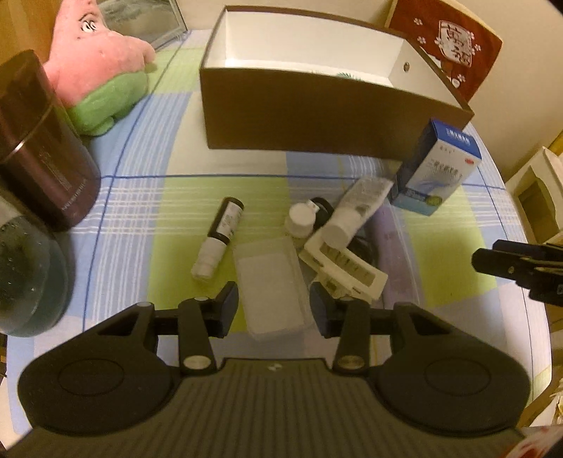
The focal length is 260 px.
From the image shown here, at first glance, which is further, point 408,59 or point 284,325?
point 408,59

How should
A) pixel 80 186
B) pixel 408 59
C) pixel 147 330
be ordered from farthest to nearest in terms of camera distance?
pixel 408 59
pixel 80 186
pixel 147 330

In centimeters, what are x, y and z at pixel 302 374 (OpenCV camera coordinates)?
(0.7, 3.7, 5.6)

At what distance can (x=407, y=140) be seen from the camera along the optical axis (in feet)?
1.00

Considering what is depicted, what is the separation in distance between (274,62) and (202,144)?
0.808ft

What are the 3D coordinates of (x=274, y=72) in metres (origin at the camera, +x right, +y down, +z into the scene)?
(0.000, -0.142, 0.219)

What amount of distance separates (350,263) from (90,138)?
0.39 meters

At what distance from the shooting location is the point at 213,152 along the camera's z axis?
31.4cm

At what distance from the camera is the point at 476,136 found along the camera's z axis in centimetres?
42.2

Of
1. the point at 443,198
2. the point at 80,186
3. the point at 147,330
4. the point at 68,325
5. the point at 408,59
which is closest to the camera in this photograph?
the point at 147,330

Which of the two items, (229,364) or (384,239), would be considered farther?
(384,239)

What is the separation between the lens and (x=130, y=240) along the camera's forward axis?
0.822 feet

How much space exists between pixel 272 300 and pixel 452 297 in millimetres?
220

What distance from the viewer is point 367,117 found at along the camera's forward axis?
0.27 meters

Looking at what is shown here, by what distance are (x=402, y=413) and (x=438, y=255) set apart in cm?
30.1

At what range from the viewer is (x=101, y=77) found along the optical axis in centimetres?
23.5

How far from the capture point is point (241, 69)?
0.703ft

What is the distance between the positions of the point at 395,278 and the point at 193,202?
0.23 metres

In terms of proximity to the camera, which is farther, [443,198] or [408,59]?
[408,59]

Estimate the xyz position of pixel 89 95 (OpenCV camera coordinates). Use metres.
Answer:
(-0.230, -0.160, 0.237)

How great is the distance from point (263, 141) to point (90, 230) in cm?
23.3

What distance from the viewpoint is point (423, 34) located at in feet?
1.14

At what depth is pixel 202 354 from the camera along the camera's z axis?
0.211ft
